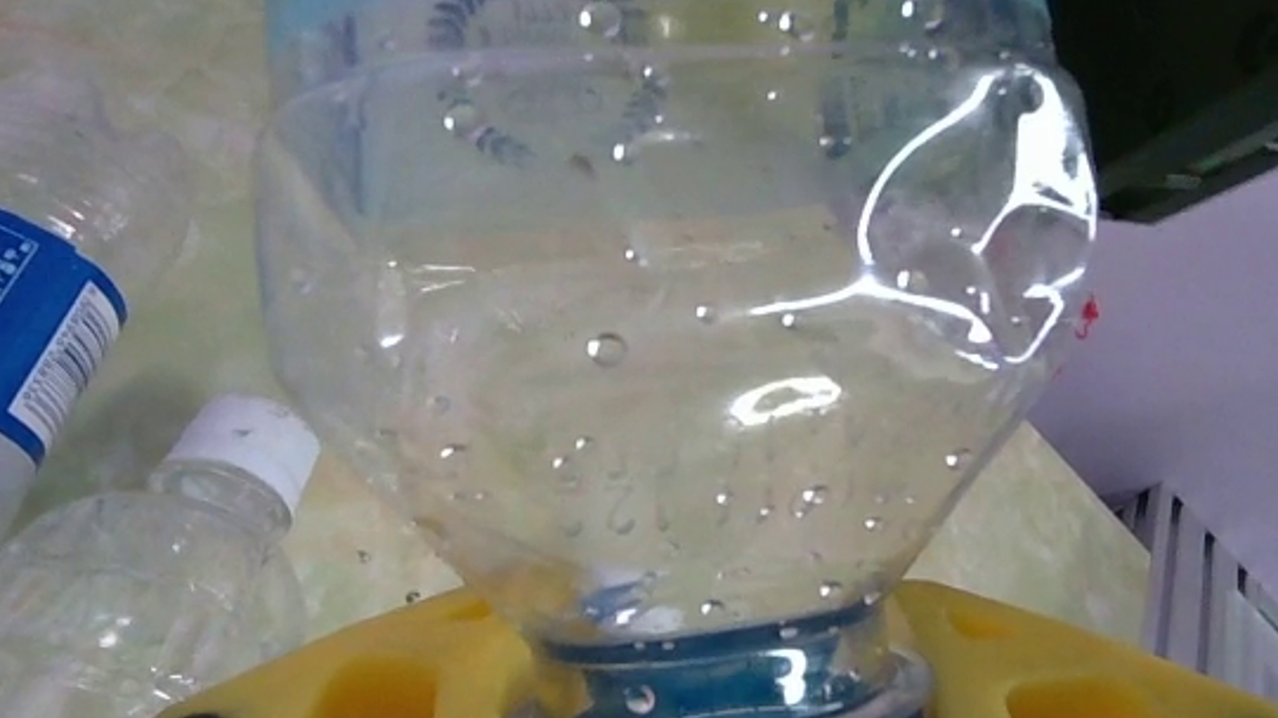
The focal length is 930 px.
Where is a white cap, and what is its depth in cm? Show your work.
Position in the image: (253, 433)
Endpoints: (194, 418), (311, 469)
Span in the image = √((311 − 194)² + (469 − 418)²) = 128 px
Actual span ≈ 2.9 cm
Distance from the camera = focal length × actual span / span in the image = 930 × 2.9 / 128 = 21.1 cm
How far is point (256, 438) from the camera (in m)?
0.21
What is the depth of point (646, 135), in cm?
6.6
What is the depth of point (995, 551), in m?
0.44
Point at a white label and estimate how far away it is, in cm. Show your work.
Position in the image: (86, 336)
Endpoints: (28, 427), (107, 298)
Span in the image = √((107 − 28)² + (427 − 298)²) = 151 px
Actual span ≈ 3.2 cm
Distance from the camera = focal length × actual span / span in the image = 930 × 3.2 / 151 = 19.7 cm
